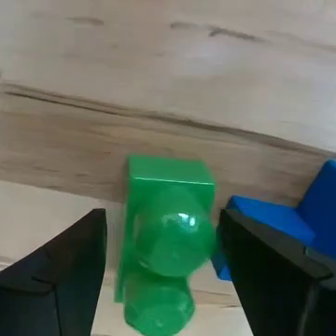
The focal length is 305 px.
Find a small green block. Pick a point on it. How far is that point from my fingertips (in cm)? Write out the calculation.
Where the fingertips would meet: pixel (168, 220), depth ≈ 10.9 cm
Small green block: pixel (166, 237), depth ≈ 9.5 cm
Forward = object depth − fingertip depth = 9.5 − 10.9 = -1.4 cm
Right of the fingertips ≈ -0.2 cm
Down from the fingertips ≈ 0.3 cm
Straight-line distance = √(forward² + right² + down²) = √((-1.4)² + (-0.2)² + 0.3²) = 1.4 cm
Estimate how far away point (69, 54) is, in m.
0.105
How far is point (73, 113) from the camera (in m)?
0.114
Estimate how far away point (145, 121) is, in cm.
11.8
